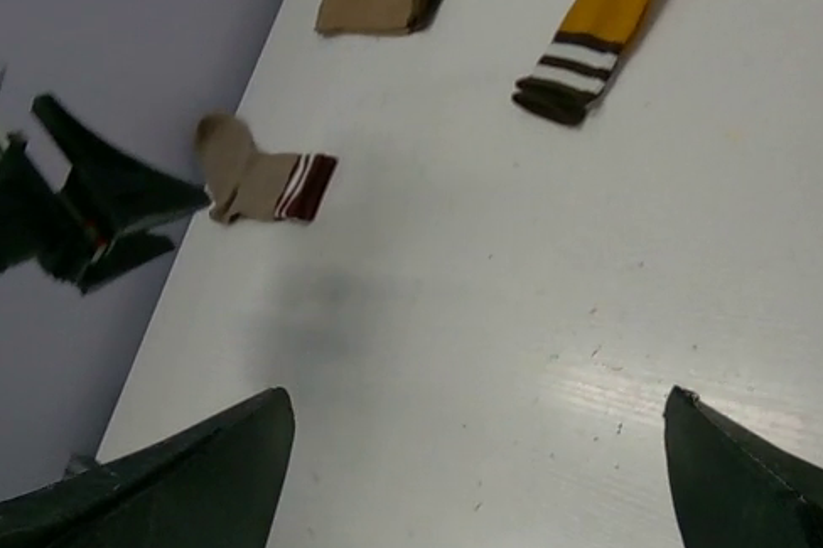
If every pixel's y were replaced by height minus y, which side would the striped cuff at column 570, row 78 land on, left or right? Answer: right
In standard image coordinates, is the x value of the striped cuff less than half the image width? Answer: no
